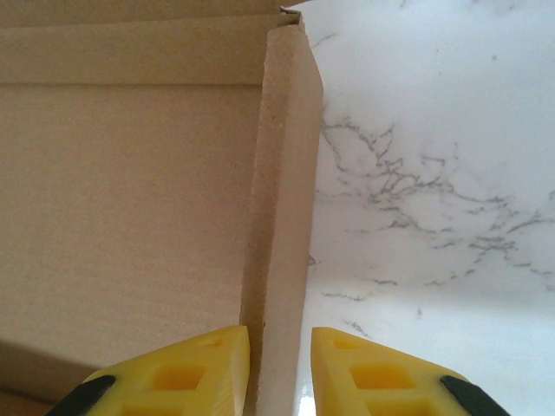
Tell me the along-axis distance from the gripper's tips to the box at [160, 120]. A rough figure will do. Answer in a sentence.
The gripper's remaining advance to be level with the box at [160, 120] is 0.08 m.
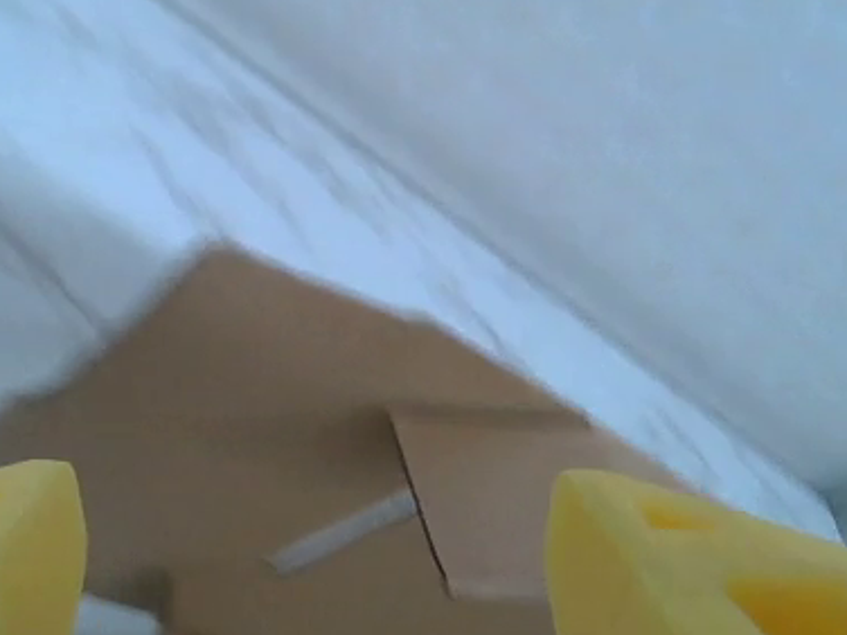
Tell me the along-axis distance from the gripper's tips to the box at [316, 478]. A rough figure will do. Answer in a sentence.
The gripper's remaining advance to be level with the box is 0.09 m.
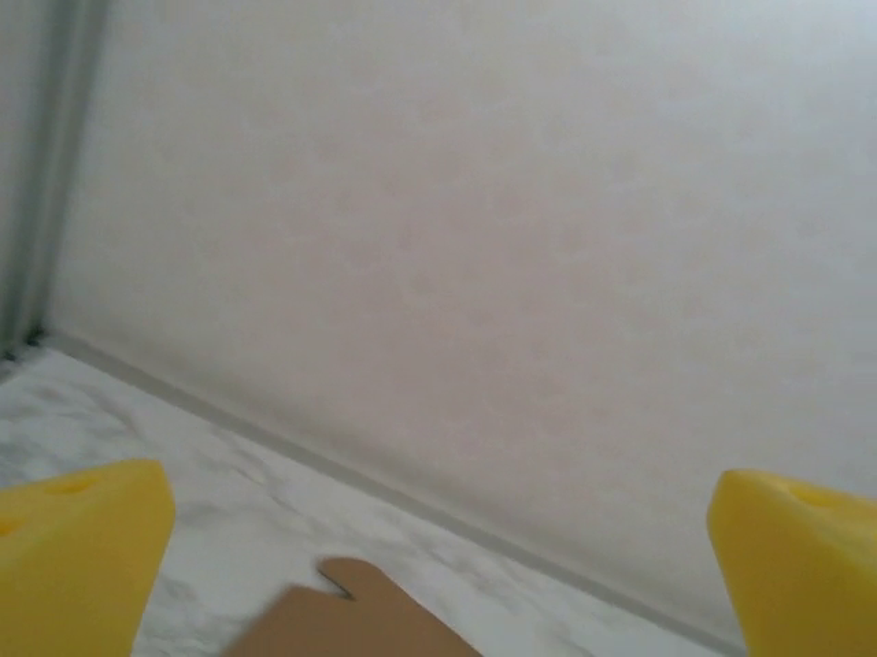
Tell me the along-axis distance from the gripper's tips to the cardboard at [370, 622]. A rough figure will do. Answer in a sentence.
The gripper's remaining advance to be level with the cardboard is 0.20 m.
